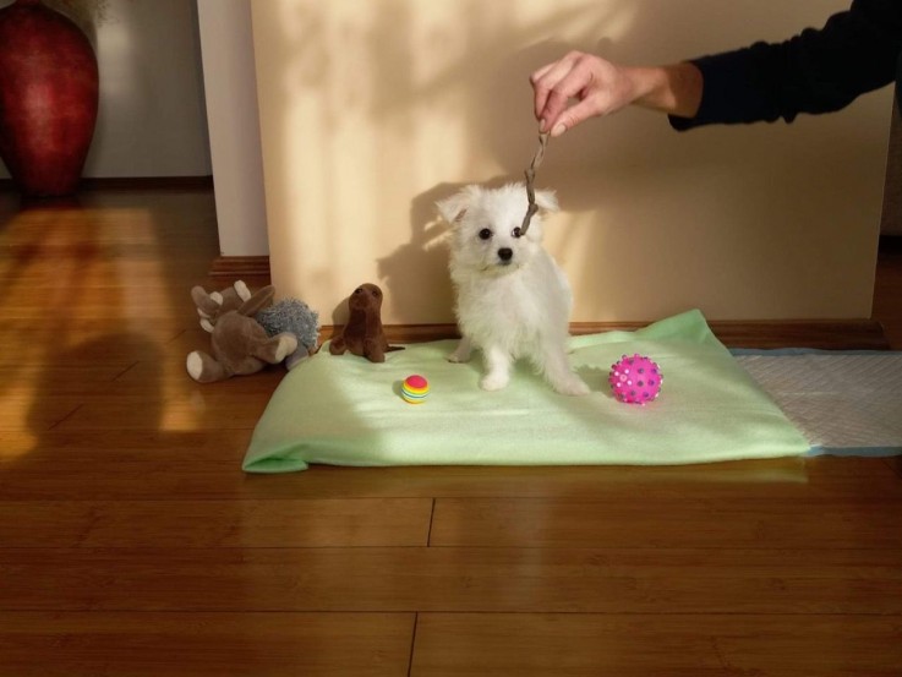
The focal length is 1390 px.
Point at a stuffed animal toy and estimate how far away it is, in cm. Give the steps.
Location: (240, 343)
Edges: (191, 376), (274, 293)
Size in pixels = sqrt((274 - 191)**2 + (376 - 293)**2) = 117 px
Actual size ~ 16.6 cm
Distance = focal length * actual size / size in pixels = 1390 * 16.6 / 117 = 197.2 cm
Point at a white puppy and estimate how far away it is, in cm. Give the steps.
Location: (508, 287)
Edges: (479, 186), (559, 392)
Size in pixels = sqrt((559 - 479)**2 + (392 - 186)**2) = 221 px
Actual size ~ 29.4 cm
Distance = focal length * actual size / size in pixels = 1390 * 29.4 / 221 = 184.9 cm
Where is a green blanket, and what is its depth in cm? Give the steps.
Location: (523, 409)
Edges: (258, 424), (772, 404)
Size in pixels = sqrt((772 - 258)**2 + (424 - 404)**2) = 514 px
Actual size ~ 64.6 cm
Distance = focal length * actual size / size in pixels = 1390 * 64.6 / 514 = 174.7 cm
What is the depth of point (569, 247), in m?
2.052
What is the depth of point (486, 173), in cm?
201.8
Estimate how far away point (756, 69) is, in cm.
163.6
